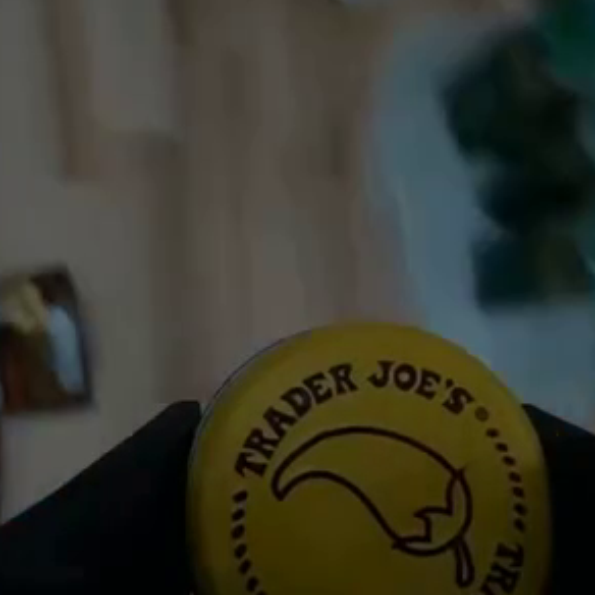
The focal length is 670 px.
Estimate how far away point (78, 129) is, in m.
0.36
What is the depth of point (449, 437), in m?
0.08
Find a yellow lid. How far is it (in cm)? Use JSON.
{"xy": [369, 490], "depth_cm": 7.8}
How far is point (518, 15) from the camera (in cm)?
42.7
